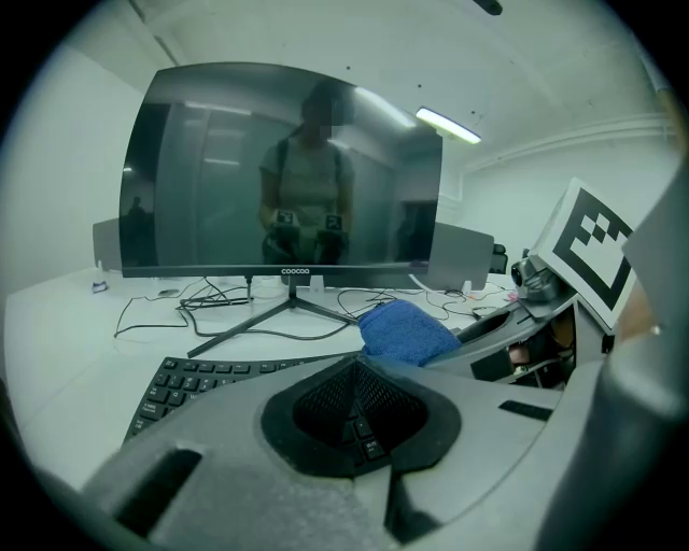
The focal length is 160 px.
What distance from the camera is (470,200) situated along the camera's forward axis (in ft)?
9.34

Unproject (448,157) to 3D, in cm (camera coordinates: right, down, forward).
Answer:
(211.5, -254.5, 275.1)

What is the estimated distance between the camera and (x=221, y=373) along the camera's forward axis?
0.12m

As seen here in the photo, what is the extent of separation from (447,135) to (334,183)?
3.81 metres

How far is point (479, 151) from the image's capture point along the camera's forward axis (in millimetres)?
2336

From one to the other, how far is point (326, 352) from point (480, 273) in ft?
2.19

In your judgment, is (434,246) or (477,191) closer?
(434,246)

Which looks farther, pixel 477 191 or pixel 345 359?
pixel 477 191

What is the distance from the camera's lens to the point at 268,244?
22.5 cm

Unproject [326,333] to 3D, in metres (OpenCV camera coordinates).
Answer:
(-0.041, 0.101, 0.273)

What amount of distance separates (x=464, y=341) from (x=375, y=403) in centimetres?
11.5

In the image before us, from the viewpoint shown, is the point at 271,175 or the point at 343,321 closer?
the point at 271,175

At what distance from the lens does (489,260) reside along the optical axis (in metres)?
0.55

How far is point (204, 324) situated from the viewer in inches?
9.30

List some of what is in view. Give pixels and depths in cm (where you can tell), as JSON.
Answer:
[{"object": "cloth", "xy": [405, 331], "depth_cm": 14.4}, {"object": "keys", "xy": [199, 380]}]

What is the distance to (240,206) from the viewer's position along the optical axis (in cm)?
19.3

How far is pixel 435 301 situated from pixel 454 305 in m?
0.06

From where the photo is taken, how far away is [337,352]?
0.23 meters
